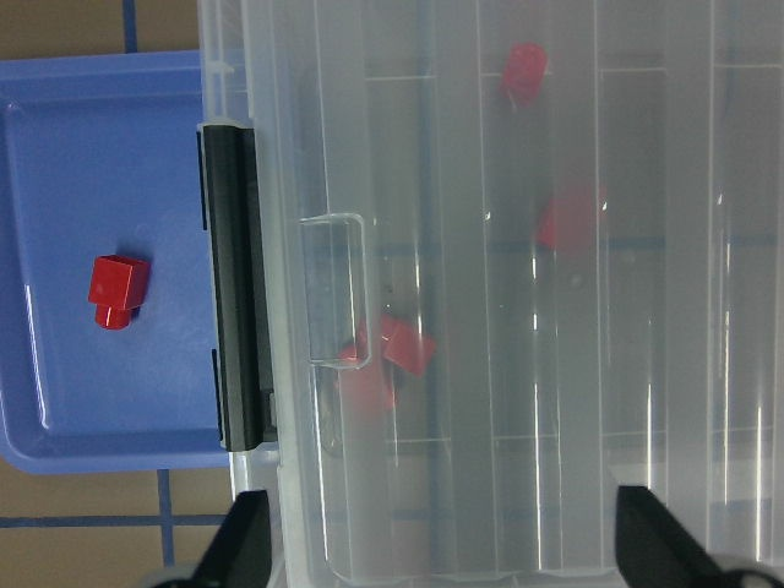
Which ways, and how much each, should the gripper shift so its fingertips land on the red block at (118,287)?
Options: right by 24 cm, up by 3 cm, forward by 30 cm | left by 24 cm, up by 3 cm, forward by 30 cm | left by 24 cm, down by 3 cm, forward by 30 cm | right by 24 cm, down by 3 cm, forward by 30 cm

left by 24 cm, up by 3 cm, forward by 30 cm

